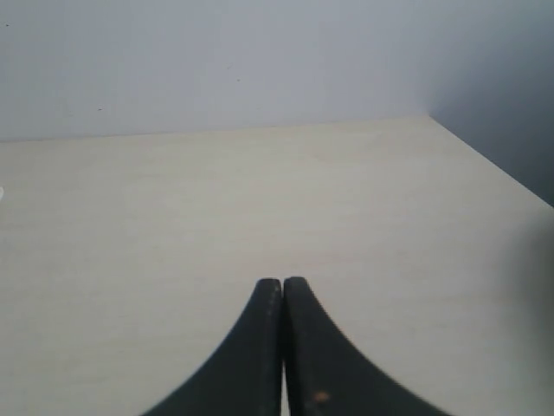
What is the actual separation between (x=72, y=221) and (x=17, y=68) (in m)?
0.272

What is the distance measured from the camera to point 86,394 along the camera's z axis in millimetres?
300

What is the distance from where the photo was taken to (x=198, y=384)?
0.228 ft

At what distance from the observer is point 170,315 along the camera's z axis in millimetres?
363

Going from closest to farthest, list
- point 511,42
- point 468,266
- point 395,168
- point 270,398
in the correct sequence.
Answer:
1. point 270,398
2. point 468,266
3. point 395,168
4. point 511,42

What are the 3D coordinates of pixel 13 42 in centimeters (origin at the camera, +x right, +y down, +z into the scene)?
(-35.3, -20.0, 57.9)

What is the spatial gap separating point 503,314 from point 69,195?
0.483m

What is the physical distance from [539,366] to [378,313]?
4.88 inches

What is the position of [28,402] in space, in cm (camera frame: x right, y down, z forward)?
(-16.9, 14.5, 29.4)

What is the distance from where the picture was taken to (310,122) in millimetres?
730

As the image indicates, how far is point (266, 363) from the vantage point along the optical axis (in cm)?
7.6

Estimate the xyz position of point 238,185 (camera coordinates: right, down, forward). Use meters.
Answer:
(-0.048, -0.008, 0.553)

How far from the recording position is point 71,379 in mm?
310

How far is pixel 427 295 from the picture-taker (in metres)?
0.389

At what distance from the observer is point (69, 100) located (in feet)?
2.089

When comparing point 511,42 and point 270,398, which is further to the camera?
point 511,42

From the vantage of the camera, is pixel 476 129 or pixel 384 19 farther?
pixel 476 129

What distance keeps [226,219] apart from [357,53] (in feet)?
1.193

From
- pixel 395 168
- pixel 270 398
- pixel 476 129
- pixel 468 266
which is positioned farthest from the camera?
pixel 476 129

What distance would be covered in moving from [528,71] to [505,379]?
619mm

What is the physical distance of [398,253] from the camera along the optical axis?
440 mm

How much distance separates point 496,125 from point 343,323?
2.030 ft

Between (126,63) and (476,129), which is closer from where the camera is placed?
(126,63)
